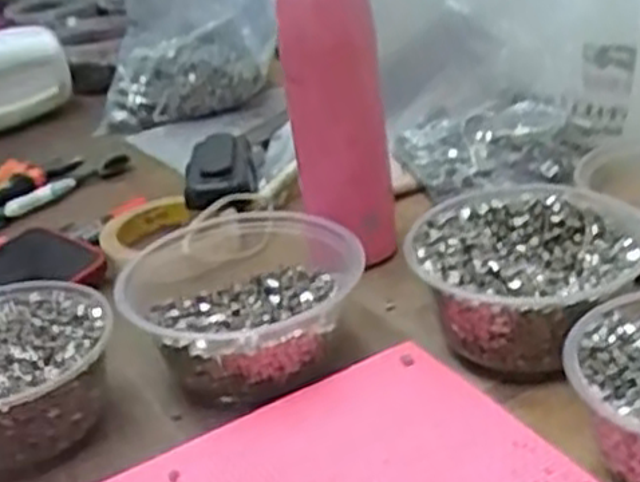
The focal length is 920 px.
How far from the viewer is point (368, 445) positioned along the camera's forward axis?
0.446 meters

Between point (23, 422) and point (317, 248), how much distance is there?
0.645 ft

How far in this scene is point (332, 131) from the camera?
585 mm

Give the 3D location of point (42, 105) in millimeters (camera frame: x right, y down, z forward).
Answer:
(-277, -136, 935)

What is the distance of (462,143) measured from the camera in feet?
2.196

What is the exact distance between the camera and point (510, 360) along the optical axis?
0.487 meters

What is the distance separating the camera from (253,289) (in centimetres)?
56.9

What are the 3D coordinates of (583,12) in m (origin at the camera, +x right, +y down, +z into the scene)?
(0.189, -0.164, 0.650)

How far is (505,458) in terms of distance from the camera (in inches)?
16.84

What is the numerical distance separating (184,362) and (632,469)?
9.32 inches

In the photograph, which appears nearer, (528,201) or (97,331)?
(97,331)

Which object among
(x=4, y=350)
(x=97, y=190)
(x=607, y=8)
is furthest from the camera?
(x=97, y=190)

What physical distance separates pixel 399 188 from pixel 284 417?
0.880 ft

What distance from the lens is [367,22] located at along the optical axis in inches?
23.32

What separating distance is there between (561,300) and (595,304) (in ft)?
0.055

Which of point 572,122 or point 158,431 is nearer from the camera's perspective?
point 158,431

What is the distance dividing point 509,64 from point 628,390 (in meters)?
0.347

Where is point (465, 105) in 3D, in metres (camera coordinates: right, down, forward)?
(0.118, -0.110, 0.742)

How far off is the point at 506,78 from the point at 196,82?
37.2cm

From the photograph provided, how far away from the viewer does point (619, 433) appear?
388 mm

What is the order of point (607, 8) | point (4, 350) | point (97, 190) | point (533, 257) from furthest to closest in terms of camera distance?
point (97, 190)
point (607, 8)
point (533, 257)
point (4, 350)

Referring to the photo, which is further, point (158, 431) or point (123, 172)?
point (123, 172)

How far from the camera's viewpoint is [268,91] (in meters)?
0.939
